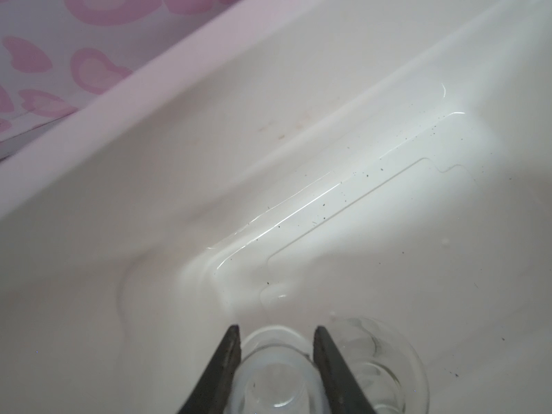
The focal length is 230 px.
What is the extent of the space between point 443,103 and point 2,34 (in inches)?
14.62

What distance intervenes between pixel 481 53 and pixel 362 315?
18.6 cm

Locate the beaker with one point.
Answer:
[276,380]

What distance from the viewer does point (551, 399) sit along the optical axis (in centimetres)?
17.9

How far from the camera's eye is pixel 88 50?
22.6 cm

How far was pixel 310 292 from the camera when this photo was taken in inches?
8.10

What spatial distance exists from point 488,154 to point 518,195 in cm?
3.9

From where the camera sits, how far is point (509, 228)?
193 mm

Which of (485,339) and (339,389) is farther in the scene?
(485,339)

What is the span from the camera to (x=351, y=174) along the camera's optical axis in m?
0.21

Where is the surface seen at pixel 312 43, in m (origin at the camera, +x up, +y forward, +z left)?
(0.048, 0.072, -0.011)

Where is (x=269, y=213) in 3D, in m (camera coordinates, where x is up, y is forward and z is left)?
(-0.005, 0.212, 0.006)

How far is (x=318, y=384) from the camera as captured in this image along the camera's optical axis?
77mm

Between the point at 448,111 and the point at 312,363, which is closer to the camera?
the point at 312,363

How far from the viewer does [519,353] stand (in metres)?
0.18

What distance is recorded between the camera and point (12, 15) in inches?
7.24

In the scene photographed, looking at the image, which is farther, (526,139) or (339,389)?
(526,139)

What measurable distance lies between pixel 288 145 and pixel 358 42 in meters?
0.05
